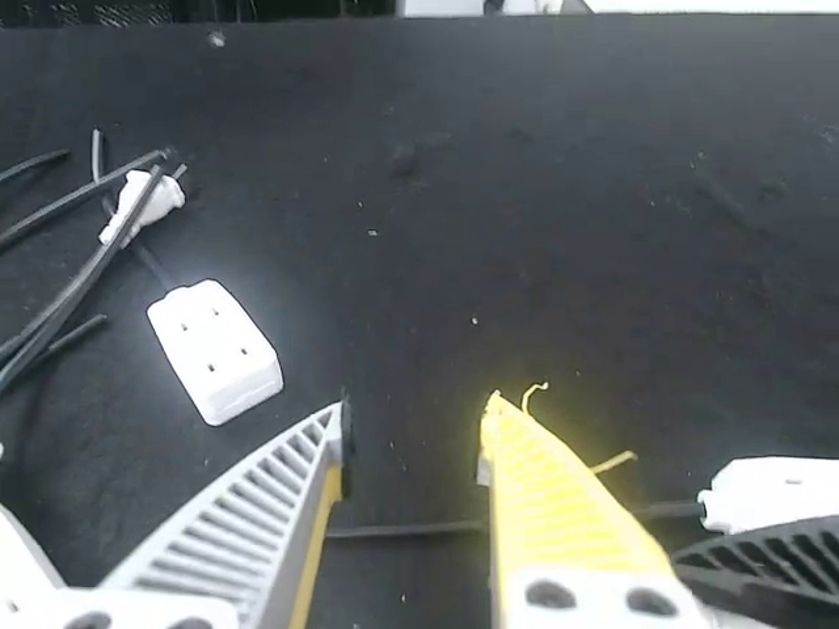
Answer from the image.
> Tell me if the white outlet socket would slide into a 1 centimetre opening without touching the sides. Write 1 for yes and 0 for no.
0
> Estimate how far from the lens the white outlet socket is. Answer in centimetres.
20 centimetres
